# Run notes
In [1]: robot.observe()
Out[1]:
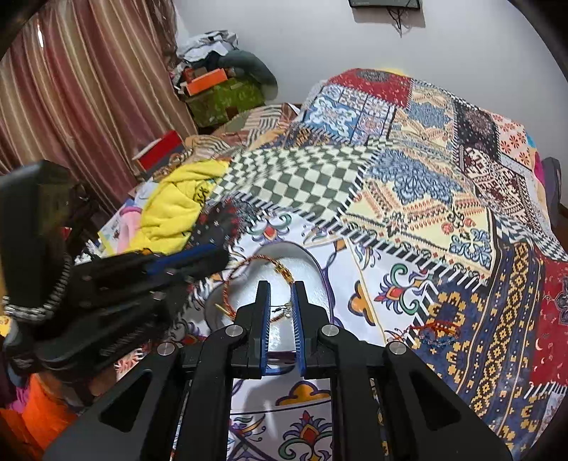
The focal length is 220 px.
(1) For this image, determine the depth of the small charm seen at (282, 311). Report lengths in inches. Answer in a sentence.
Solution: From the lens, the small charm seen at (282, 311) is about 6.3 in away.
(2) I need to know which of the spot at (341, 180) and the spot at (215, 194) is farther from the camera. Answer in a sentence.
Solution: Of the spot at (341, 180) and the spot at (215, 194), the more distant from the viewpoint is the spot at (215, 194).
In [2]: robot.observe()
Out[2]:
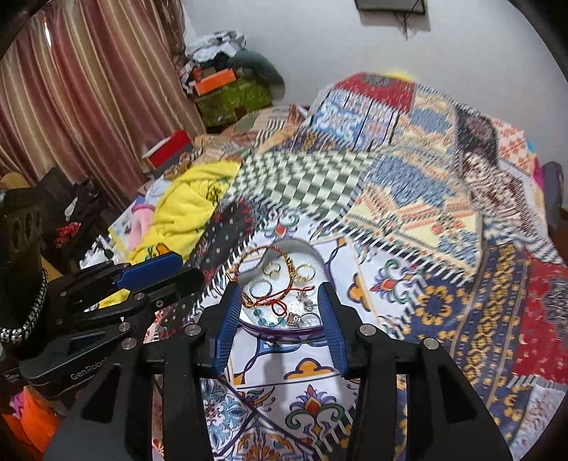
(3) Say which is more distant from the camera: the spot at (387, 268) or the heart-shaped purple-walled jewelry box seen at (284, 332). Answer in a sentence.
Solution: From the camera's viewpoint, the farther of the spot at (387, 268) and the heart-shaped purple-walled jewelry box seen at (284, 332) is the spot at (387, 268).
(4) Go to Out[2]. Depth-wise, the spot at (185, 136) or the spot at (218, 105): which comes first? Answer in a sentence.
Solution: Of the spot at (185, 136) and the spot at (218, 105), the one in front from the camera's view is the spot at (185, 136).
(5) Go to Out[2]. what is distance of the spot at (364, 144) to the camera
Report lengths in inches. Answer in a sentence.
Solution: Seen from the camera, the spot at (364, 144) lies at a depth of 18.0 in.
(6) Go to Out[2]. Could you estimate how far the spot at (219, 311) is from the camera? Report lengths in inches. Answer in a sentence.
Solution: From where the picture was taken, the spot at (219, 311) is about 3.6 in away.
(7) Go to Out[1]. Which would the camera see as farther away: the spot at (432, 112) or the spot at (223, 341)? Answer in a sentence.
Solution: Seen from the camera, of the spot at (432, 112) and the spot at (223, 341) the further one is the spot at (432, 112).
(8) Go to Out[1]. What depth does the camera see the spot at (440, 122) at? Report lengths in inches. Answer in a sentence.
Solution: Measured from the camera, the spot at (440, 122) is 14.9 in away.
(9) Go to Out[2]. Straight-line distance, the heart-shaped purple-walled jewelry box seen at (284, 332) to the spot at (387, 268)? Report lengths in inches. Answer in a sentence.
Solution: A string stretched from the heart-shaped purple-walled jewelry box seen at (284, 332) to the spot at (387, 268) would measure 4.9 in.
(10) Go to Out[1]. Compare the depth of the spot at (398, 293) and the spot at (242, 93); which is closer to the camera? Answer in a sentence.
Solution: Between the spot at (242, 93) and the spot at (398, 293), the nearer to the camera turns out to be the spot at (398, 293).
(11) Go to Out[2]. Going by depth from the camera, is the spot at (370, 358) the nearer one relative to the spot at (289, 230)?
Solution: yes
